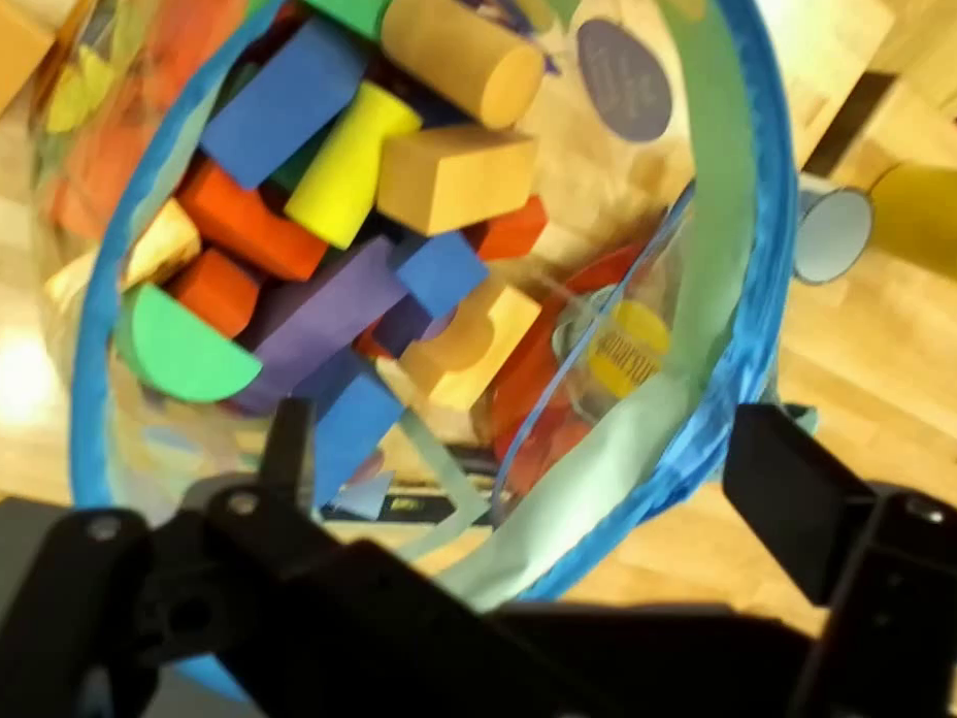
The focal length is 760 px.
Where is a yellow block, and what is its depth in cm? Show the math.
Pixel: (356, 167)
Endpoints: (311, 232), (395, 97)
Apparent size = √((395 - 311)² + (232 - 97)²) = 159 px
Physical size ≈ 7.6 cm
Depth = focal length × physical size / apparent size = 760 × 7.6 / 159 = 36.3 cm
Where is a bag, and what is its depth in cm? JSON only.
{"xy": [769, 180], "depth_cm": 23.3}
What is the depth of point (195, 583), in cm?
11.0
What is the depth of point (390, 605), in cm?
8.6
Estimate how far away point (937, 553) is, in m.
0.104
